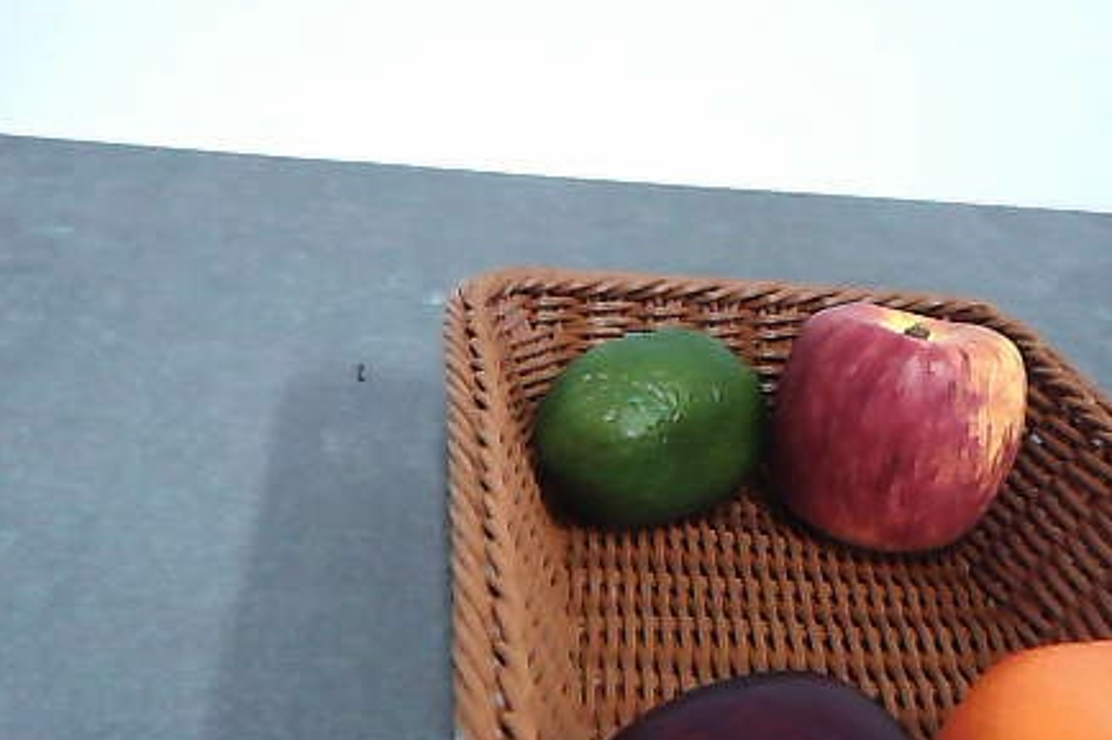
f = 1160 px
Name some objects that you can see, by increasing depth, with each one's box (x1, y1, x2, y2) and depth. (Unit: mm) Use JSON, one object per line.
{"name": "red apple", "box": [771, 302, 1027, 553], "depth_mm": 327}
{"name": "green avocado", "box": [533, 328, 764, 527], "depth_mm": 334}

